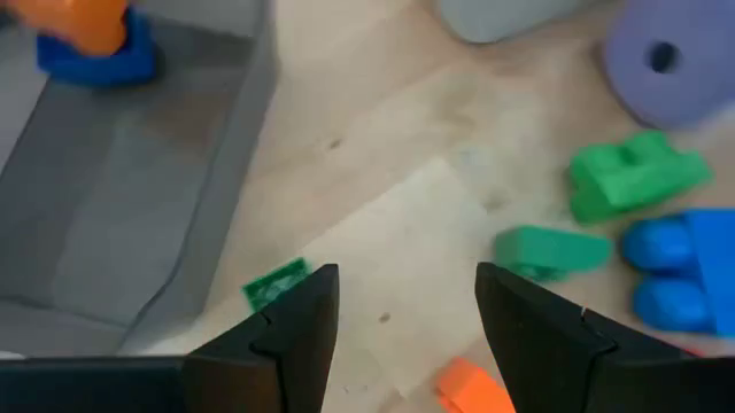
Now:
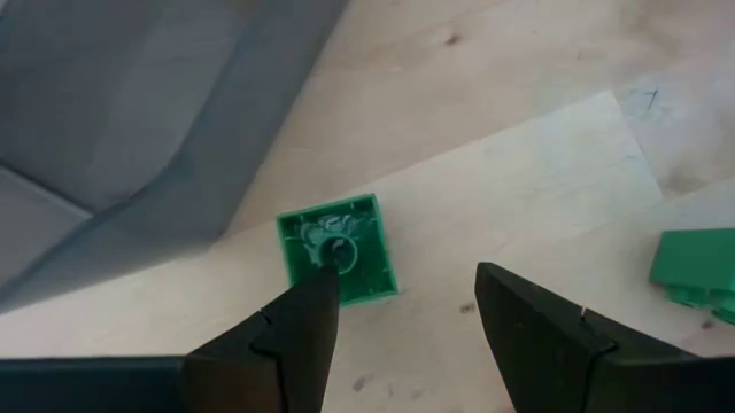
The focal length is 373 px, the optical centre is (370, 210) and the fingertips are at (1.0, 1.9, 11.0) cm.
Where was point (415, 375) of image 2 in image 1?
[360, 375]
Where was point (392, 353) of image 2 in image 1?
[341, 363]
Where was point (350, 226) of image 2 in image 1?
[292, 282]
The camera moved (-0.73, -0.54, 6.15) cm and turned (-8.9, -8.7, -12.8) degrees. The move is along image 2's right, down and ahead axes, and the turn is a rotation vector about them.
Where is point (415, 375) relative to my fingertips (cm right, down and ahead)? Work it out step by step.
In image 1: (360, 375)
Lens distortion: small
With the camera's turn undone = (360, 375) rotated by (8.9, 8.7, 12.8) degrees = (387, 310)
Disparity in y = 310 - 375 = -65 px
Pixels from centre = 310 - 210 = 100 px
Depth = (focal length * move down - pixels from centre * move ahead) / disparity = (373 * (-0.54) - 100 * 6.15) / (-65) = (-201.42 - 615) / (-65) = -816.42 / (-65) = 12.6 cm
Right of the camera = (x - centre x) * depth / focal length = (415 - 370) * 12.6 / 373 = 1.5 cm
Down from the camera = (y - centre y) * depth / focal length = (375 - 210) * 12.6 / 373 = 5.6 cm
Offset = (right, down, depth) - fingertips = (1.5, 5.6, 12.6) - (1.0, 1.9, 11.0) = (0.5, 3.7, 1.6) cm
Between the fingers? no
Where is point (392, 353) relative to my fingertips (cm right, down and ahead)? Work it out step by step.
In image 1: (341, 363)
Lens distortion: small
With the camera's turn undone = (341, 363) rotated by (8.9, 8.7, 12.8) degrees = (372, 295)
Disparity in y = 295 - 353 = -58 px
Pixels from centre = 295 - 210 = 85 px
Depth = (focal length * move down - pixels from centre * move ahead) / disparity = (373 * (-0.54) - 85 * 6.15) / (-58) = (-201.42 - 522.75) / (-58) = -724.17 / (-58) = 12.5 cm
Right of the camera = (x - centre x) * depth / focal length = (392 - 370) * 12.5 / 373 = 0.7 cm
Down from the camera = (y - centre y) * depth / focal length = (353 - 210) * 12.5 / 373 = 4.8 cm
Offset = (right, down, depth) - fingertips = (0.7, 4.8, 12.5) - (1.0, 1.9, 11.0) = (-0.3, 2.9, 1.5) cm
Between the fingers? no
